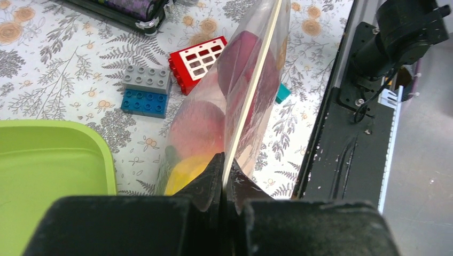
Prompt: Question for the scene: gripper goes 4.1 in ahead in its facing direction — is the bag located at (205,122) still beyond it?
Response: Nope

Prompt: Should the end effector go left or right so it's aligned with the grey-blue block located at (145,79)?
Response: Left

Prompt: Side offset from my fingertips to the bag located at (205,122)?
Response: 0.7 in left

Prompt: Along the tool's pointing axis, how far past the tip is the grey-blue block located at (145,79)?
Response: 7.4 in

